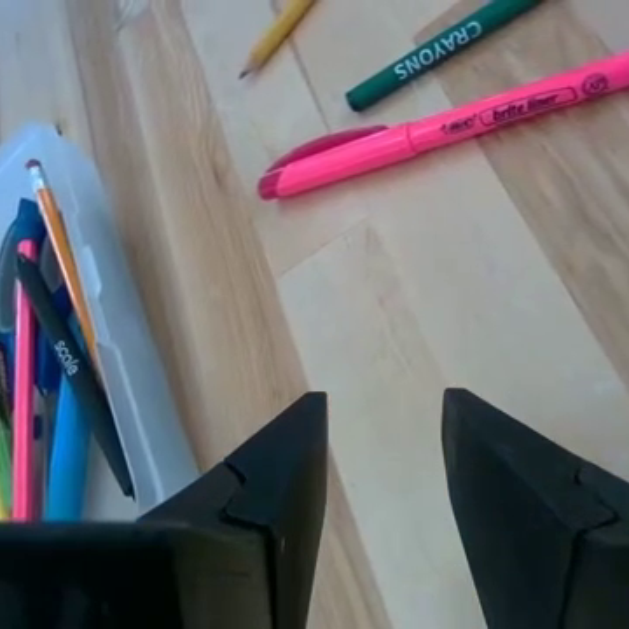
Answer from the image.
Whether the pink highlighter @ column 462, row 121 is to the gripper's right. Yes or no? Yes
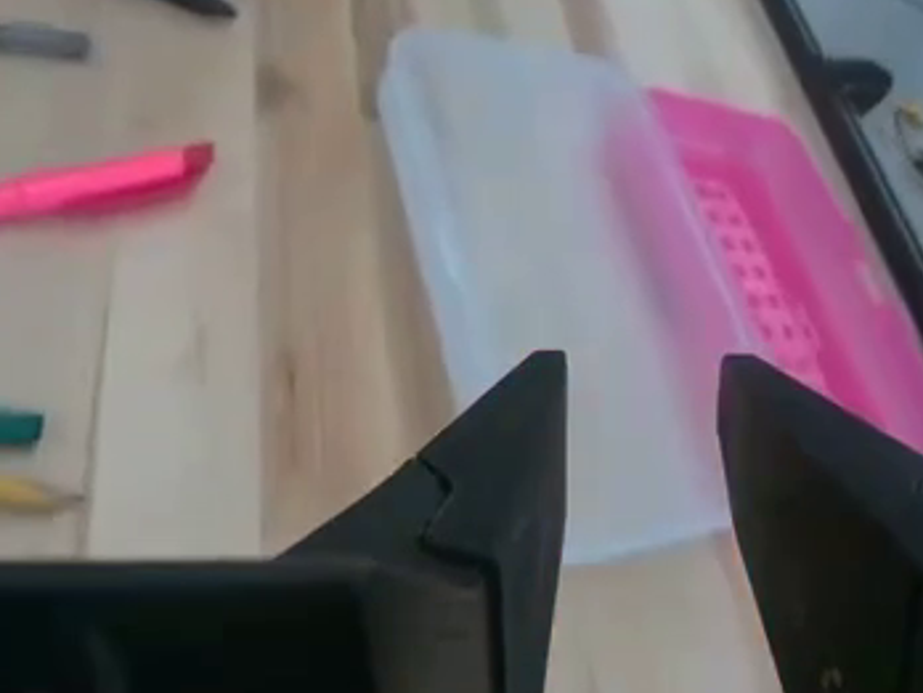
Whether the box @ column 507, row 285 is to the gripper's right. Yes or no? No
